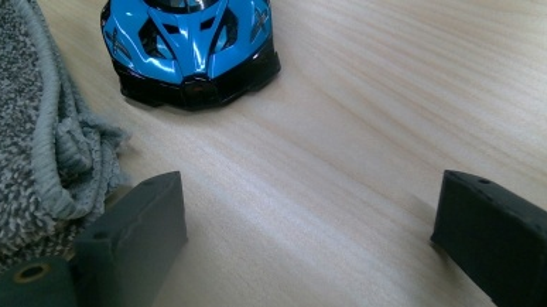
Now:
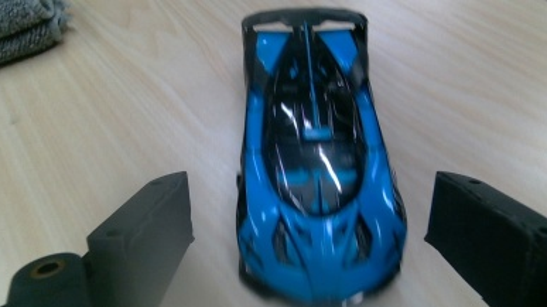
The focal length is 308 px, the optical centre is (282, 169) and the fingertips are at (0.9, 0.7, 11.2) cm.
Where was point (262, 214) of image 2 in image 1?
[127, 13]
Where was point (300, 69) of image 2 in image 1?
out of view
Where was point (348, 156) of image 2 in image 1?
out of view
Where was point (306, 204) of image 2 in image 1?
[173, 4]
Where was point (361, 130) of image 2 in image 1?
out of view
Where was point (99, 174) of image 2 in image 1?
out of view
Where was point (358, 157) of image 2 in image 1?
out of view
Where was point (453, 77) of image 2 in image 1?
out of view
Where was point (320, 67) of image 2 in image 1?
out of view
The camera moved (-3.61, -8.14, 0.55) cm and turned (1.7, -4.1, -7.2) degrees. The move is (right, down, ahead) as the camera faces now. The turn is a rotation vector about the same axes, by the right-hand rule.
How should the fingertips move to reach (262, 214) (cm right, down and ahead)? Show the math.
Match in image 1: (127, 13)
Lens distortion: small
With the camera's turn undone = (127, 13) rotated by (-1.7, 4.1, 7.2) degrees = (175, 13)
Disparity in y = 13 − 214 = -201 px
Pixels from centre = 13 − 169 = -156 px
Depth = (focal length × move down − pixels from centre × move ahead) ÷ disparity = (308 × (-8.14) − (-156) × 0.55) ÷ (-201) = (-2507.12 − (-85.8)) ÷ (-201) = -2421.32 ÷ (-201) = 12.0 cm
Right of the camera = (x − centre x) × depth ÷ focal length = (262 − 282) × 12.0 ÷ 308 = -0.8 cm
Down from the camera = (y − centre y) × depth ÷ focal length = (214 − 169) × 12.0 ÷ 308 = 1.8 cm
From the fingertips = (right, down, depth) − fingertips = (-0.8, 1.8, 12.0) − (0.9, 0.7, 11.2) = (-1.7, 1.1, 0.8) cm
Is that point where the fingertips would close? maybe
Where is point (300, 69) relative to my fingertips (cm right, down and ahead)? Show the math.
Match in image 1: out of view, so can't triangulate
Depth by eye ≈ 15.3 cm
Right of the camera = (x − centre x) × depth ÷ focal length = (300 − 282) × 15.3 ÷ 308 = 0.9 cm
Down from the camera = (y − centre y) × depth ÷ focal length = (69 − 169) × 15.3 ÷ 308 = -5.0 cm
From the fingertips = (right, down, depth) − fingertips = (0.9, -5.0, 15.3) − (0.9, 0.7, 11.2) = (0.0, -5.7, 4.1) cm
Is that point where the fingertips would close? no
